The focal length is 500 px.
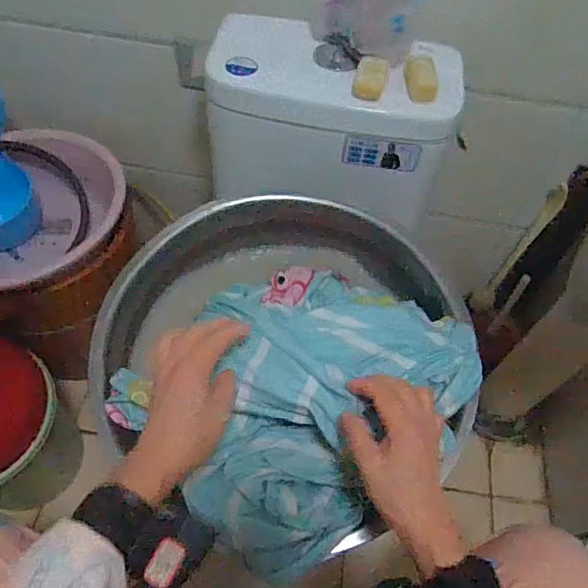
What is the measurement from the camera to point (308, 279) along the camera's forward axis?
70.3cm

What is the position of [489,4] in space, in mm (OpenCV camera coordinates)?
(319, -470, 823)

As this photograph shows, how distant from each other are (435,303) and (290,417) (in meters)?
0.289

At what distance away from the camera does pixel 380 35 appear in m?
0.671

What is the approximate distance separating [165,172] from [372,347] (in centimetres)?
82.7

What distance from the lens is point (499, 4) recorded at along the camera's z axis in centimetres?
81.9

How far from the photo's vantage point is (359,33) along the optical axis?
2.232 ft

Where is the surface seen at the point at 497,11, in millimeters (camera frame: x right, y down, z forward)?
(336, -465, 832)

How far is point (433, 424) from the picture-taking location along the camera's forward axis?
438 mm

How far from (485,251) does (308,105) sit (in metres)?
0.635

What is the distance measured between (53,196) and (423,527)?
35.52 inches

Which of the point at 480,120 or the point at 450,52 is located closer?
the point at 450,52

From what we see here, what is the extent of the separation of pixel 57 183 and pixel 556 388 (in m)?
1.080

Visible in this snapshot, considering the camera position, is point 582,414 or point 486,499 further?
point 486,499

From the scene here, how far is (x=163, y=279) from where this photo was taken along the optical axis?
695mm

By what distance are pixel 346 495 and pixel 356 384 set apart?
0.129 meters

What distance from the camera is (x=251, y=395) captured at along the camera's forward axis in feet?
1.610

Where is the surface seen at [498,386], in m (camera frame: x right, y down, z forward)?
(0.485, 0.220, 1.176)

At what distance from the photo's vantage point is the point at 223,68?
695 mm

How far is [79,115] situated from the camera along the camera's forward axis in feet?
3.839

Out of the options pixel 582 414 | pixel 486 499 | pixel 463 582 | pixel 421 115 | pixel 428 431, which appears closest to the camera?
pixel 463 582

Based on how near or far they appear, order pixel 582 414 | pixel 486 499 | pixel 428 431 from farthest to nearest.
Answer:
pixel 486 499 > pixel 582 414 > pixel 428 431

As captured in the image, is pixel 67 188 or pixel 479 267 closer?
pixel 67 188
